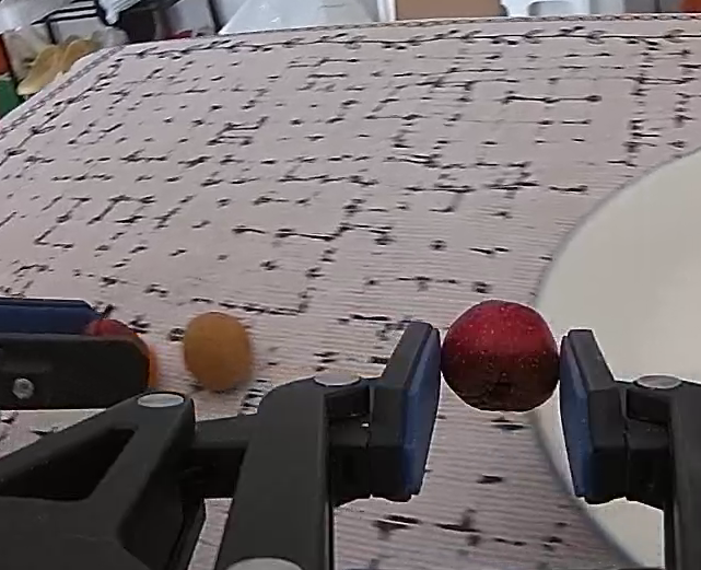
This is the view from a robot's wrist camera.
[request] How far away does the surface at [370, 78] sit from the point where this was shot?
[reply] About 45.6 cm from the camera.
